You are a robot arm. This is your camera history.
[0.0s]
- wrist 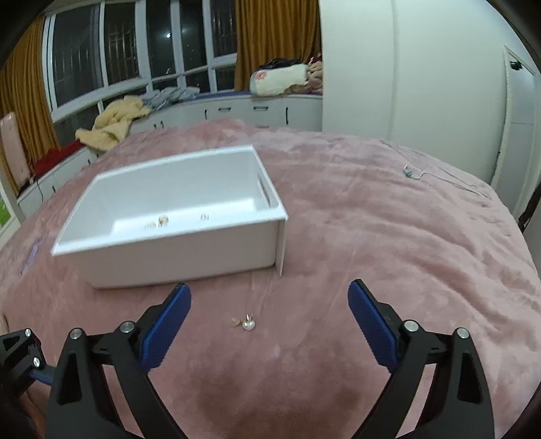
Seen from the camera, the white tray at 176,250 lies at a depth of 7.8 inches.
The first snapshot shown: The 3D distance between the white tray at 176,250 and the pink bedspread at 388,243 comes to 10.9 inches.
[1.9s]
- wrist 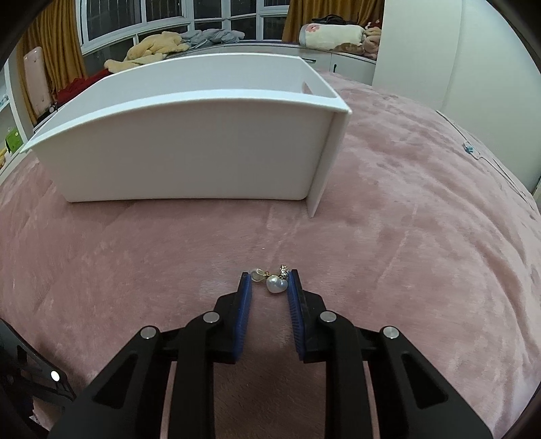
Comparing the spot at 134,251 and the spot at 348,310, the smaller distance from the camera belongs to the spot at 348,310.
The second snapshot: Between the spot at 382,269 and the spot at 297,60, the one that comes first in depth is the spot at 382,269.
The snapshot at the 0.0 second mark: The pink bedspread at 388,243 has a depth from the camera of 10.5 inches.
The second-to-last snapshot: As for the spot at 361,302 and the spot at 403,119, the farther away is the spot at 403,119.
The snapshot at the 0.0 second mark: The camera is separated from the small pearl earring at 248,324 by 8.0 inches.
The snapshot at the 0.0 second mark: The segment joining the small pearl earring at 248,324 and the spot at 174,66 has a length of 121.4 inches.
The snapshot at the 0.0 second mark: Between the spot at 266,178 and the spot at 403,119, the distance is 42.3 inches.
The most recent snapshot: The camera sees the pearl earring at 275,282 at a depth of 5.0 inches.
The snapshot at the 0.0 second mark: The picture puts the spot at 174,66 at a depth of 76.8 inches.
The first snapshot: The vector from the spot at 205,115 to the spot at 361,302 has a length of 79.2 inches.
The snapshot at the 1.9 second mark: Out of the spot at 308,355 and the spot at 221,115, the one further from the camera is the spot at 221,115.
